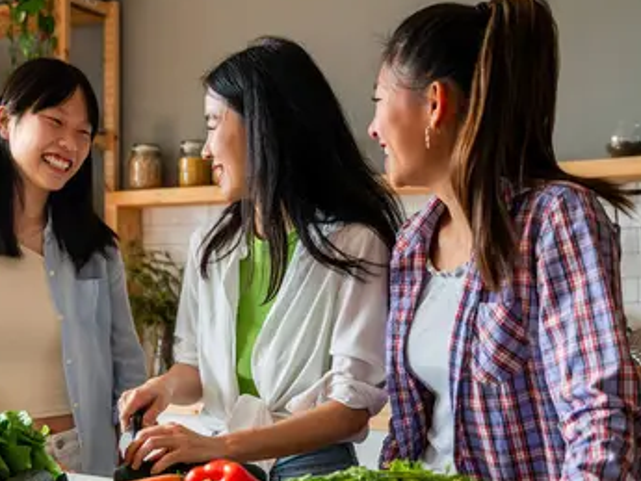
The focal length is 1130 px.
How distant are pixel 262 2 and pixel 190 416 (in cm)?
162

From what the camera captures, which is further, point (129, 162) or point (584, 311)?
point (129, 162)

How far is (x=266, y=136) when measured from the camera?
1813 millimetres

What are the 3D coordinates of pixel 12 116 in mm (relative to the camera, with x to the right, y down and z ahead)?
(-637, -257, 2333)

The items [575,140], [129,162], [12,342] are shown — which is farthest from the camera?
[129,162]

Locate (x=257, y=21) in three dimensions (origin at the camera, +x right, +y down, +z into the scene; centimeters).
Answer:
(-24, -83, 433)

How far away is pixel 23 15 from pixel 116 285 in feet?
7.28

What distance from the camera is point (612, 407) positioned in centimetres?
121

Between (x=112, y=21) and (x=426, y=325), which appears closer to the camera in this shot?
(x=426, y=325)

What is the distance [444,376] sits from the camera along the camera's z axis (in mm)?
1522

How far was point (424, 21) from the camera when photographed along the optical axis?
1533 mm

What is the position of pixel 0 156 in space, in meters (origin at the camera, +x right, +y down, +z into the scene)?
(-0.67, -0.18, 2.37)

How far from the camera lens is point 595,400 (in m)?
1.22

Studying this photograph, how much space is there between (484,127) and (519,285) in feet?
0.68

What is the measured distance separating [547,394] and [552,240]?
0.67 ft

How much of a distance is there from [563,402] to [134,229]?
332 centimetres

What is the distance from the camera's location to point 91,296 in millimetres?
2391

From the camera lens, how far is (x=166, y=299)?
13.5 feet

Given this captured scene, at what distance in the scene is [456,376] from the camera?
1.48 m

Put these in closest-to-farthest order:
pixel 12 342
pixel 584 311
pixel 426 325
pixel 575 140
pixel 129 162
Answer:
pixel 584 311
pixel 426 325
pixel 12 342
pixel 575 140
pixel 129 162

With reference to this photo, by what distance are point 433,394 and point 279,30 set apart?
290 cm

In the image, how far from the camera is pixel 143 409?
174 cm

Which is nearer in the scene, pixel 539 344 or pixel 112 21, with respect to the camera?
pixel 539 344
